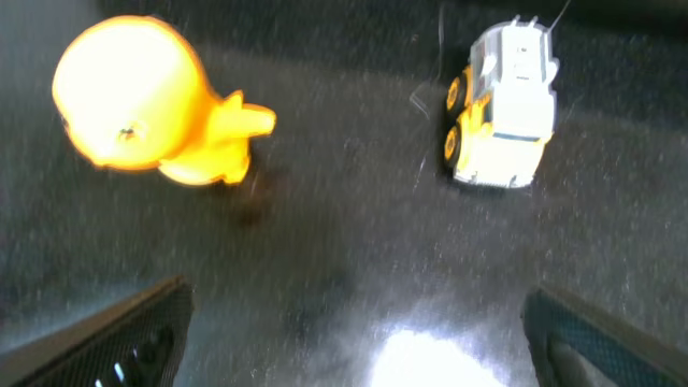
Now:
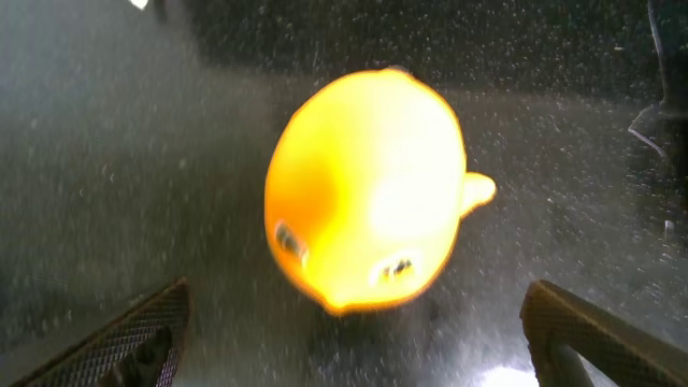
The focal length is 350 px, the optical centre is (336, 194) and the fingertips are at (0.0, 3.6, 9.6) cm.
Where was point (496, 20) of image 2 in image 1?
[330, 10]
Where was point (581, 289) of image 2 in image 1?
[356, 208]
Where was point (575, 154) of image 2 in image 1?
[369, 113]
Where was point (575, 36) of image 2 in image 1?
[386, 27]
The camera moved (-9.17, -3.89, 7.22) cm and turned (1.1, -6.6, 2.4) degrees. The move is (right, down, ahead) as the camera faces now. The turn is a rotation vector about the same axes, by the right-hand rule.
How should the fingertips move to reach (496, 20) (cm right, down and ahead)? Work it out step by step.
Same point in image 1: (330, 10)
Lens distortion: small
Without the rotation = (330, 10) rotated by (-1.1, 6.6, -2.4) degrees = (363, 17)
Disparity in x = 363 - 496 = -133 px
Pixels from centre = 363 - 336 = 27 px
Depth = (focal length * move right - pixels from centre * move ahead) / disparity = (350 * (-9.17) - 27 * 7.22) / (-133) = (-3209.5 - 194.94) / (-133) = -3404.44 / (-133) = 25.6 cm
Right of the camera: about 11.8 cm
Down from the camera: about -12.9 cm
Offset = (right, down, depth) - fingertips = (11.8, -12.9, 25.6) - (0.0, 3.6, 9.6) = (11.8, -16.5, 16.0) cm
Between the fingers? no
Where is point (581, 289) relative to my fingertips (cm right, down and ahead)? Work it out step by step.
Same point in image 1: (356, 208)
Lens distortion: small
Without the rotation = (356, 208) rotated by (-1.1, 6.6, -2.4) degrees = (398, 213)
Disparity in x = 398 - 581 = -183 px
Pixels from centre = 398 - 336 = 62 px
Depth = (focal length * move right - pixels from centre * move ahead) / disparity = (350 * (-9.17) - 62 * 7.22) / (-183) = (-3209.5 - 447.64) / (-183) = -3657.14 / (-183) = 20.0 cm
Right of the camera: about 14.2 cm
Down from the camera: about 5.5 cm
Offset = (right, down, depth) - fingertips = (14.2, 5.5, 20.0) - (0.0, 3.6, 9.6) = (14.2, 1.9, 10.4) cm
Between the fingers? no
